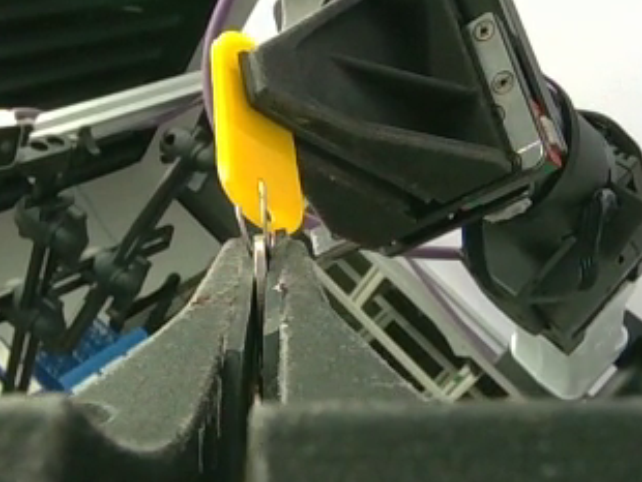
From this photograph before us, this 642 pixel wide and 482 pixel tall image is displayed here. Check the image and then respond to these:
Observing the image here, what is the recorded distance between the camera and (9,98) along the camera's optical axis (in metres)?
2.820

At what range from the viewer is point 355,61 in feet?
0.636

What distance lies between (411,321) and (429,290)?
2.037m

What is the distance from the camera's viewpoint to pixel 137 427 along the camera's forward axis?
7.0cm

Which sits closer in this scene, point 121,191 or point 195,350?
point 195,350

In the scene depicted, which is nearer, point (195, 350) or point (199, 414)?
point (199, 414)

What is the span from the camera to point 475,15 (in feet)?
0.797

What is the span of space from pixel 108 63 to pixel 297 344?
10.686 ft

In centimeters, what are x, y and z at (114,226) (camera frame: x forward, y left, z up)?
(332.0, 84.2, 6.2)

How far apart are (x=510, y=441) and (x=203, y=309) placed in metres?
0.077

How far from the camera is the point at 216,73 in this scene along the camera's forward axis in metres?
0.161

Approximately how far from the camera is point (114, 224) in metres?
3.319

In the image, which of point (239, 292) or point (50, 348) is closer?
point (239, 292)

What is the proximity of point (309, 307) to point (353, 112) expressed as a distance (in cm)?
9.0

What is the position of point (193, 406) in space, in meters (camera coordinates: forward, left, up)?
(0.076, 0.012, -0.015)

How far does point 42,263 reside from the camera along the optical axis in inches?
30.07

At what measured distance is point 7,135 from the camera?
0.643m

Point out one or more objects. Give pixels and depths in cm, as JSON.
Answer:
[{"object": "thin silver keys", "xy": [264, 249], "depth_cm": 13.5}]
